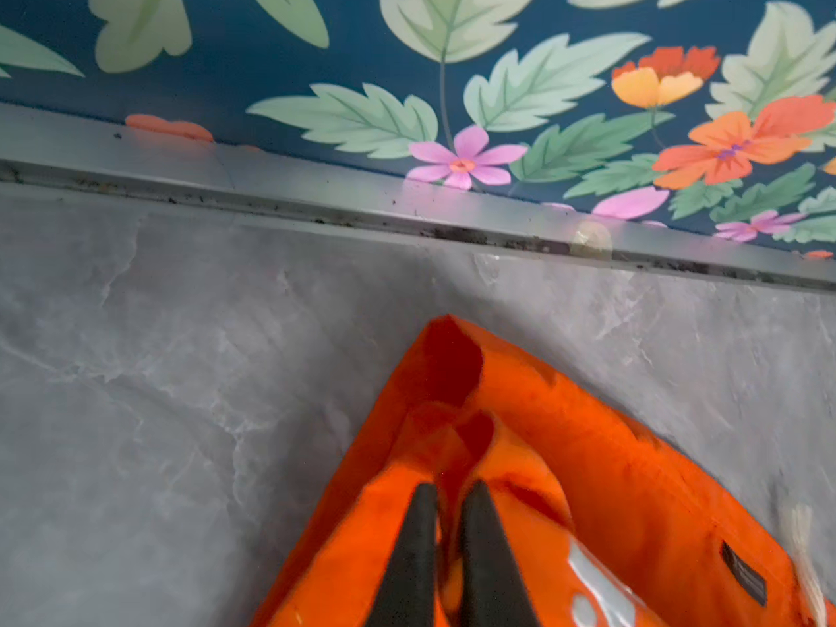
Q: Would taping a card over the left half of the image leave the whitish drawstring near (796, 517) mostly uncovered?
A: Yes.
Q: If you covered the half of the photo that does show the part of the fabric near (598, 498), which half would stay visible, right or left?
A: Left.
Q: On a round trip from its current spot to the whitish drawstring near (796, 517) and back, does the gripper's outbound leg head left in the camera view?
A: No.
